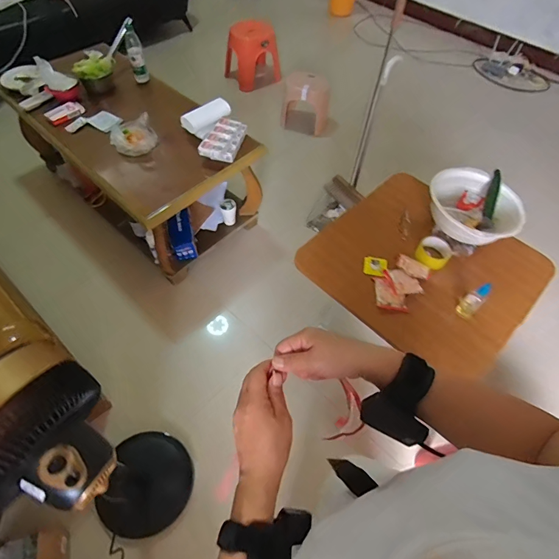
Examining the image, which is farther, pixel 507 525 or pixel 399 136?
pixel 399 136

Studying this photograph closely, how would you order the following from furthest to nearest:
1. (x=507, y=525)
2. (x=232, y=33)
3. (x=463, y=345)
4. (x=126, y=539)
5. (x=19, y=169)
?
(x=232, y=33) → (x=19, y=169) → (x=126, y=539) → (x=463, y=345) → (x=507, y=525)

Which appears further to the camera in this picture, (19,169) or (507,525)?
(19,169)

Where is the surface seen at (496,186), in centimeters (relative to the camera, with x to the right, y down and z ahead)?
(64.6, -27.8, 110.3)

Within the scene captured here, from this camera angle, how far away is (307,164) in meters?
2.259

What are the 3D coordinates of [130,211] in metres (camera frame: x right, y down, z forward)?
(-0.502, -0.228, 1.246)

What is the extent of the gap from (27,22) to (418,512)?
271.1cm

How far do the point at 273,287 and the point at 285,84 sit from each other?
115.3cm

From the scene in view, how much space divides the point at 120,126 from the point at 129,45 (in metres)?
0.371

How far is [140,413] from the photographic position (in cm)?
133.4

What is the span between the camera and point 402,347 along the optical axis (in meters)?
0.960

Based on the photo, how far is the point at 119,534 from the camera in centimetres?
107.6

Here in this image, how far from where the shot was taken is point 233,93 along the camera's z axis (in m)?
2.103

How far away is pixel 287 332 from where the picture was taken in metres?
1.758

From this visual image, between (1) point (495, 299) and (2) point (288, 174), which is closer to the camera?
(1) point (495, 299)

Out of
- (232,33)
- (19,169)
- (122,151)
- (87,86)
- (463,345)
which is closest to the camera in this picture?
(463,345)

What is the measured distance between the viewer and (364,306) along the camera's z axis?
39.53 inches

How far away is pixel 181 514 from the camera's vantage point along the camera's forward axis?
1.144 meters

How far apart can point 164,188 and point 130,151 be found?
0.177 m

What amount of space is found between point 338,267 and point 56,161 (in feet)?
5.124

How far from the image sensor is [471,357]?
0.937 m

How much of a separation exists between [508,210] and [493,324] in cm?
35.6

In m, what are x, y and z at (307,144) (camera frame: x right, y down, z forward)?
(0.167, -0.794, 2.183)
